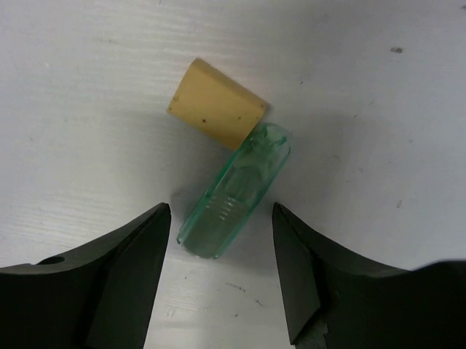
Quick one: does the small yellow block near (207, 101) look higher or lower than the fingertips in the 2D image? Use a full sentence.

The small yellow block near (207, 101) is higher in the 2D image.

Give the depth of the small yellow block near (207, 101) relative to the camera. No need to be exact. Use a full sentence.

The depth of the small yellow block near (207, 101) is 11 cm.

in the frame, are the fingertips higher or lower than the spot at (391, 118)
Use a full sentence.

In the frame, the fingertips appear lower than the spot at (391, 118).

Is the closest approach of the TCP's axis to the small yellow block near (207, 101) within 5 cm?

No.

